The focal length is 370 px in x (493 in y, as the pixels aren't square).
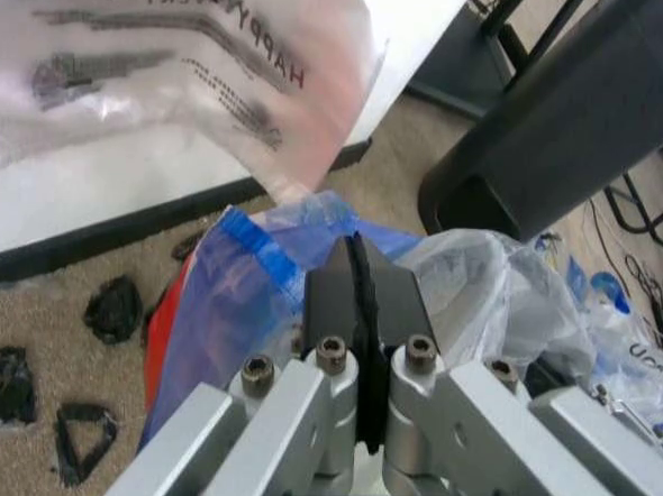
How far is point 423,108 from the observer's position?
106.4 cm

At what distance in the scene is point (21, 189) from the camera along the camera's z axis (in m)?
0.328

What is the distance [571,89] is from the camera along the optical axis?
64.7 cm

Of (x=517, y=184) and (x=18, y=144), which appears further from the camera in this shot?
(x=517, y=184)

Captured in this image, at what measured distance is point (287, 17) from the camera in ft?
0.921

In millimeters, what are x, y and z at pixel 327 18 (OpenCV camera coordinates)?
(-3, -127, 272)

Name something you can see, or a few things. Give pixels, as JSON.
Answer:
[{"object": "blue-edged film", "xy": [246, 274]}]

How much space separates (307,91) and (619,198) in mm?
2128

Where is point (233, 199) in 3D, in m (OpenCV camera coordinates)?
(-0.160, -0.060, 0.595)

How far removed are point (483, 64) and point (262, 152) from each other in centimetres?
118.7

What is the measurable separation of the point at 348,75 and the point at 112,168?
0.264m

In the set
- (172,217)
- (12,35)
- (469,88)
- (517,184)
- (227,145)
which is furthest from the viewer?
(469,88)

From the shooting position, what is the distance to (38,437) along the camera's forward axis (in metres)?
0.377

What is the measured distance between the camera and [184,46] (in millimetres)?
317

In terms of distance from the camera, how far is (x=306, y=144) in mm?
352

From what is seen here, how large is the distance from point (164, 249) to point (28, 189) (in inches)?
7.72

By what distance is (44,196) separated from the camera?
35.2cm

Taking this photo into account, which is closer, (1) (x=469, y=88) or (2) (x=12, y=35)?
(2) (x=12, y=35)
